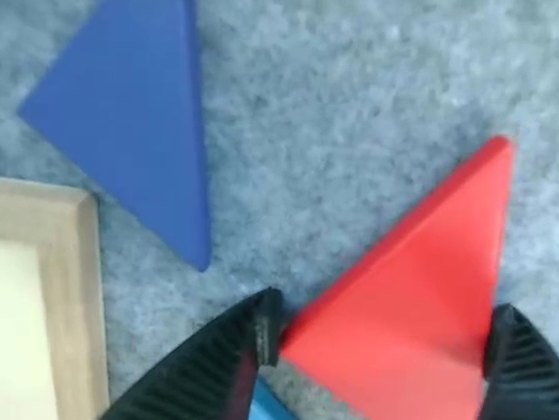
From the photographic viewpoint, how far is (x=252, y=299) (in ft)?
0.356

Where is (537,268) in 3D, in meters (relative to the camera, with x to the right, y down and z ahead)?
(0.060, 0.013, 0.105)

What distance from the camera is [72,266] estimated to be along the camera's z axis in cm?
10.4

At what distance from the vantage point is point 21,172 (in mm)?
106

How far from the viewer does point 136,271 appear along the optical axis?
0.115 meters

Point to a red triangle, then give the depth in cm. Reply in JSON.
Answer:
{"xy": [412, 313], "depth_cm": 10.3}

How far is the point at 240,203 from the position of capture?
0.344 ft

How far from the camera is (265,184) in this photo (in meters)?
0.103

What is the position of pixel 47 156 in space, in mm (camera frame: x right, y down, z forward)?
(-49, -11, 104)

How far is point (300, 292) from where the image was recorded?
0.113 metres

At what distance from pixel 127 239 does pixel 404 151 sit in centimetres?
6.6

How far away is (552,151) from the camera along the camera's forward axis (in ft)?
0.307

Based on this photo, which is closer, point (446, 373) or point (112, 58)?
point (112, 58)

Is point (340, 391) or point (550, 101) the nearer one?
point (550, 101)

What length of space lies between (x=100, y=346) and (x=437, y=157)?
9.2cm

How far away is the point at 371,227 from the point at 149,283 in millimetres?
55

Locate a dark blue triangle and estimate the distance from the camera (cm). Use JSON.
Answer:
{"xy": [137, 115], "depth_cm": 8.9}

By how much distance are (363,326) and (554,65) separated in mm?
66
